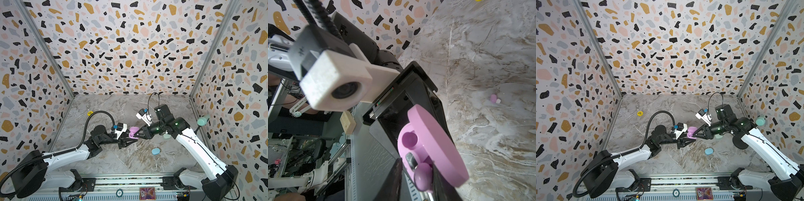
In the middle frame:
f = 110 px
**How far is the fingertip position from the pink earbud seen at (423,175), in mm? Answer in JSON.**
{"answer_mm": 10}

